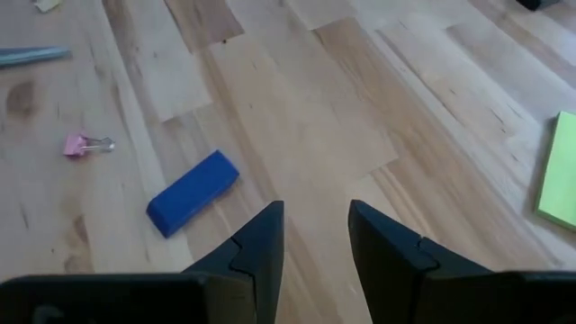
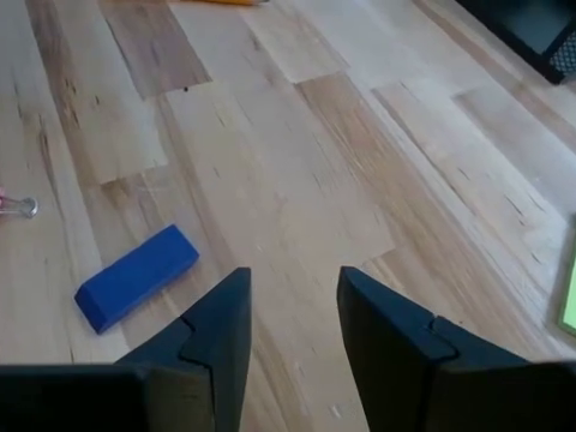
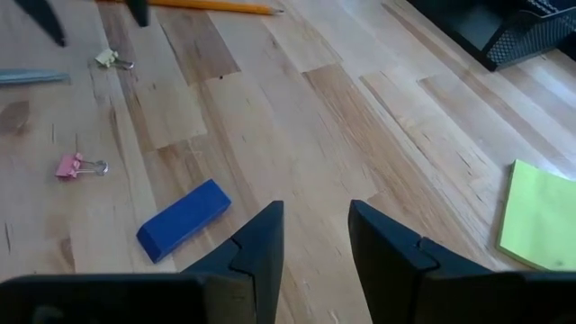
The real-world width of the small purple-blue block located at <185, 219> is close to 0.8 inches.
